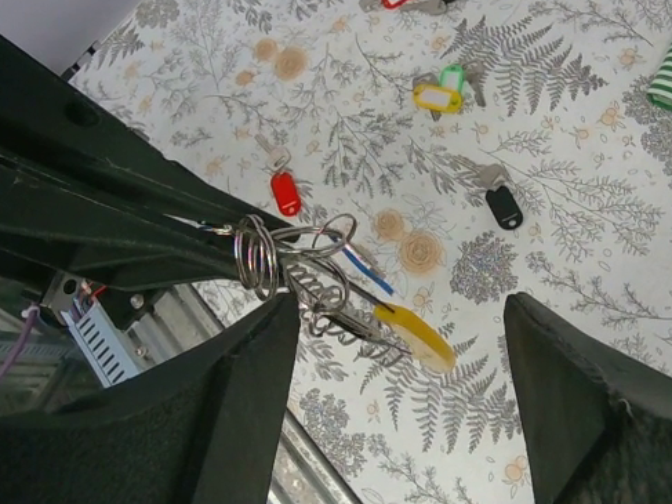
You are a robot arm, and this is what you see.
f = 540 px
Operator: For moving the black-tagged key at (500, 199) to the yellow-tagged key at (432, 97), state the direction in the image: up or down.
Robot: up
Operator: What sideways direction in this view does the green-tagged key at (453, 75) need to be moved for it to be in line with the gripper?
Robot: left
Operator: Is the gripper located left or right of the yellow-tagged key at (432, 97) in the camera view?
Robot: left
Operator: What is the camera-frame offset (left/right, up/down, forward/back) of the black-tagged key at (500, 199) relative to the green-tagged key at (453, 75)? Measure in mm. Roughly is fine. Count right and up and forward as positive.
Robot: (36, -121, -47)
